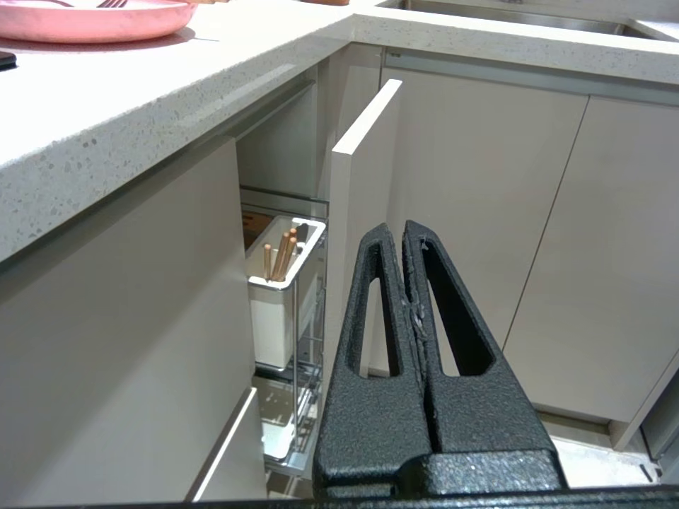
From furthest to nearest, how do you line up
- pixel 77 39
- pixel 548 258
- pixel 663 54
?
pixel 548 258, pixel 663 54, pixel 77 39

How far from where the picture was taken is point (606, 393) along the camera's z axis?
932 mm

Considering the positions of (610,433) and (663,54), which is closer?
(663,54)

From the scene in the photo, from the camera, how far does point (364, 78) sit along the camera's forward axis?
72.6 centimetres

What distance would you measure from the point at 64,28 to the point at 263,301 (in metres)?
0.334

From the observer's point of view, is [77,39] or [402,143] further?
[402,143]

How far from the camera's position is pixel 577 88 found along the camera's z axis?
2.119 ft

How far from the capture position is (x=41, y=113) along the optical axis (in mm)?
235

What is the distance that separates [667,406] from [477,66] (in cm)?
83.1

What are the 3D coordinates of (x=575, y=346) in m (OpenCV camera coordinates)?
(0.473, 0.186, 0.891)

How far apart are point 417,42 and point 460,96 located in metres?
0.104

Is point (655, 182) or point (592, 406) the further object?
point (592, 406)

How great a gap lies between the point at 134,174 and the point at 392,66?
533 millimetres

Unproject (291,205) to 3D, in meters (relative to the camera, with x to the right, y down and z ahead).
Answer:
(-0.081, -0.083, 0.790)

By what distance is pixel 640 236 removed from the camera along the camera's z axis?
73.4 centimetres

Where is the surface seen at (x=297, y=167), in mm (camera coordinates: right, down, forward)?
(-69, -142, 759)

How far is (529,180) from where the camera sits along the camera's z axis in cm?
74.0

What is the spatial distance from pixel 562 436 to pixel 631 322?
1.212 feet

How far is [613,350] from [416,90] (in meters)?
0.633

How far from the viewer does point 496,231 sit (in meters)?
0.810

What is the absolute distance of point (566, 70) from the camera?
0.637m

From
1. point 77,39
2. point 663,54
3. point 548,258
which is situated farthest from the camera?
point 548,258

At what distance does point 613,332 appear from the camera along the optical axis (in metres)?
0.850
